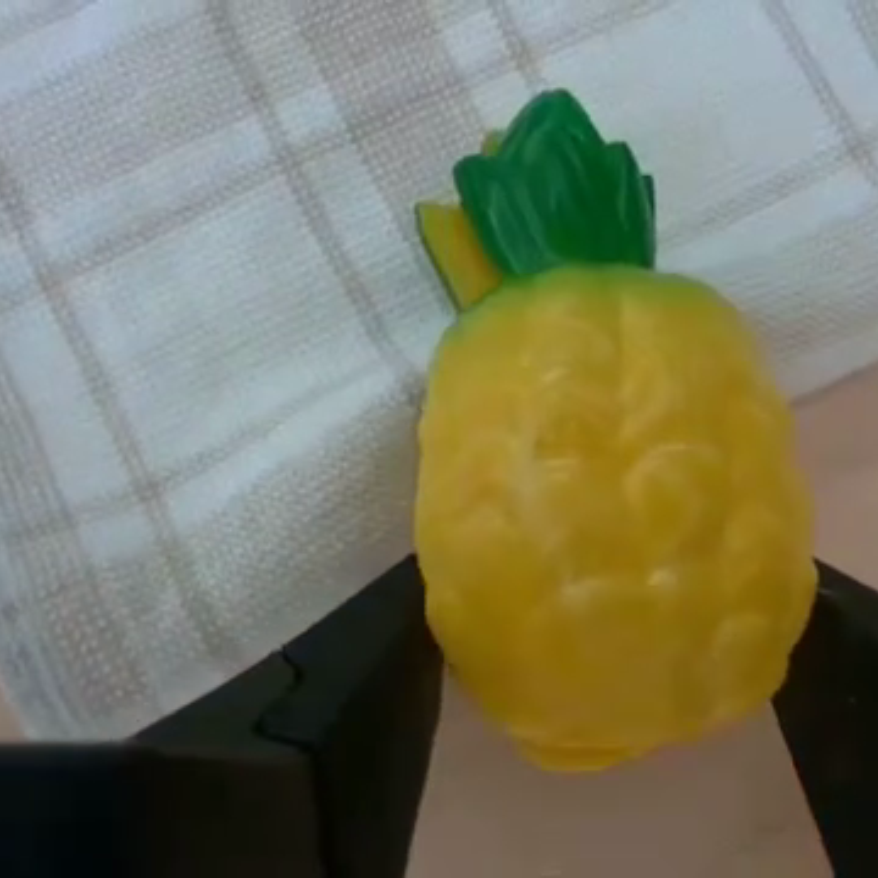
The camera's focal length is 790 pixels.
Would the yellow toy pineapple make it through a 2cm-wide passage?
no
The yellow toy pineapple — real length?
Probably 7.5cm.
